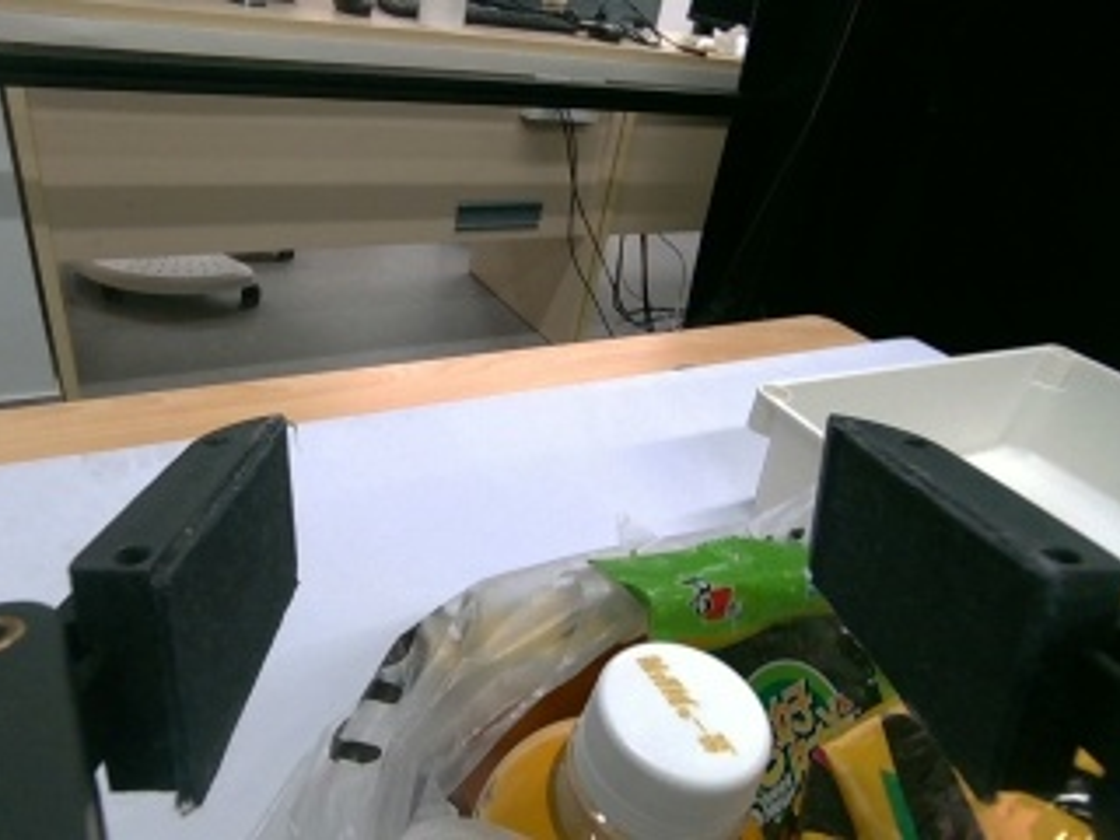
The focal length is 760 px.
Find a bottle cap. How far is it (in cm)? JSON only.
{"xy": [663, 726], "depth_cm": 12.1}
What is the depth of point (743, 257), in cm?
157.6
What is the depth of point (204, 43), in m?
1.18
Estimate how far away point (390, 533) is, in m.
0.40
